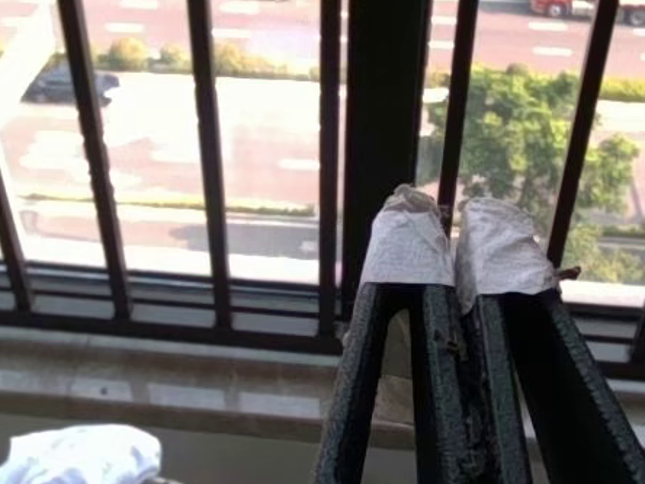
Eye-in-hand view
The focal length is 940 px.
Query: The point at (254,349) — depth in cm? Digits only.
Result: 123.6
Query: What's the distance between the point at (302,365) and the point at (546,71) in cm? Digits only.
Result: 50.4
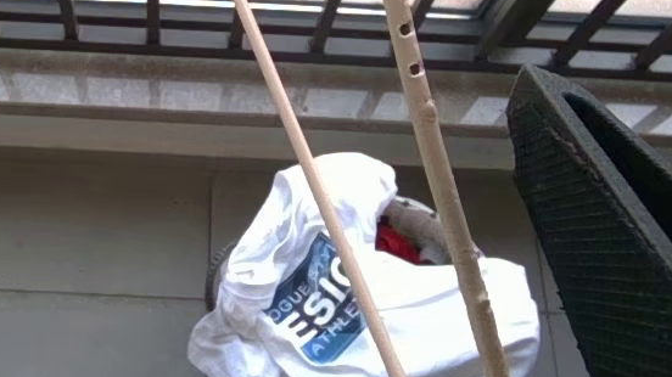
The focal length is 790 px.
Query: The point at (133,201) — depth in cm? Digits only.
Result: 146.7
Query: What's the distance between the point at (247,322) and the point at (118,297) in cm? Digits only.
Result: 42.6
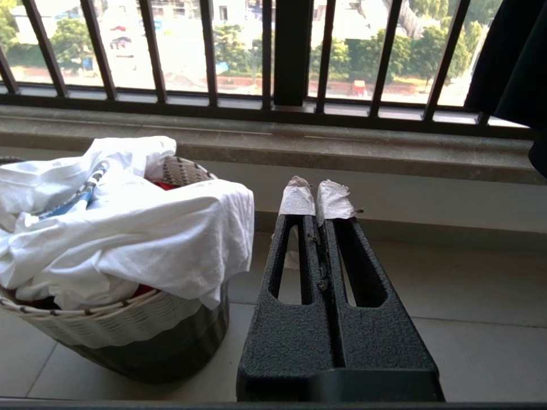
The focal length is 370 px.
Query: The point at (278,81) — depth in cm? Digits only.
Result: 86.8
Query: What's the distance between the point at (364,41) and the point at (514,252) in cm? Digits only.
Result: 67.8
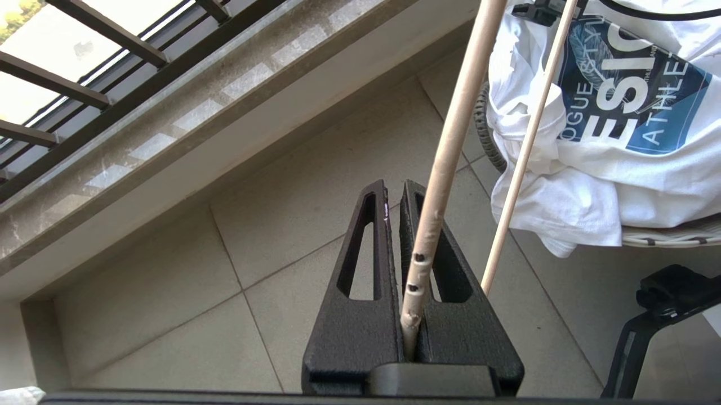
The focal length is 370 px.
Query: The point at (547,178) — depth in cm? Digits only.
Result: 43.4
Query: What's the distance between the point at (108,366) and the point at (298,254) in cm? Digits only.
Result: 64.8
